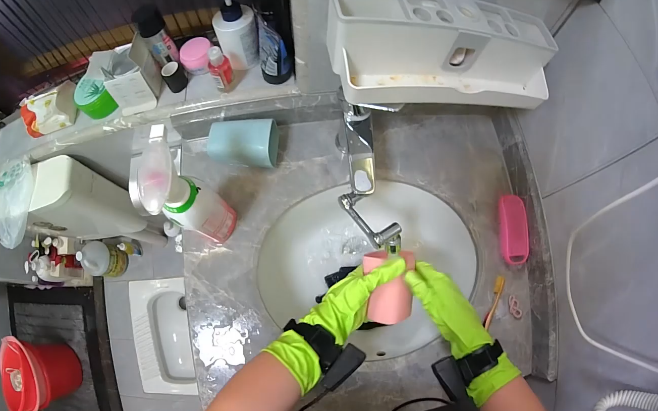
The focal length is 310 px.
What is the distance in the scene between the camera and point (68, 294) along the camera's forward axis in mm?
1097

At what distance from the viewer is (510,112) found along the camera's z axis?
0.50 metres

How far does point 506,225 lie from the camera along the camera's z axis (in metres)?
0.48

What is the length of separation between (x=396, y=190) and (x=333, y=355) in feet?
1.15

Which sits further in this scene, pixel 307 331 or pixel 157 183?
pixel 307 331

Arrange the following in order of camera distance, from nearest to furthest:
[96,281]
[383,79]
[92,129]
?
[383,79] → [92,129] → [96,281]

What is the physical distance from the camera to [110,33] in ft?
1.95

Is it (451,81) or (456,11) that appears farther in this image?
(451,81)

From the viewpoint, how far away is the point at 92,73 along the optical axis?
1.177ft

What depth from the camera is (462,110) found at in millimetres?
556

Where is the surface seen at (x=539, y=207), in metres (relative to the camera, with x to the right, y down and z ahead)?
(0.375, 0.000, 0.460)

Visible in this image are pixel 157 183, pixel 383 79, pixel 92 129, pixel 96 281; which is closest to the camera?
pixel 157 183

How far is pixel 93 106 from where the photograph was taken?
417mm

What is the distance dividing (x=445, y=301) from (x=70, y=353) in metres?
1.60

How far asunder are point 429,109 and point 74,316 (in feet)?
5.53

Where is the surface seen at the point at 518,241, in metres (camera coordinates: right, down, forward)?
(0.339, 0.061, 0.476)

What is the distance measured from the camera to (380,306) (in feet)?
1.44

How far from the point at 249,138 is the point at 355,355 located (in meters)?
0.34

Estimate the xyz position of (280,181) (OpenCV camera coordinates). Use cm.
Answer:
(-8.0, -4.0, 50.6)

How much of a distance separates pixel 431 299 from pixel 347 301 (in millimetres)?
119

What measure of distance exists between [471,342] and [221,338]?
372 mm

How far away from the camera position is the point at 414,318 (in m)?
0.54
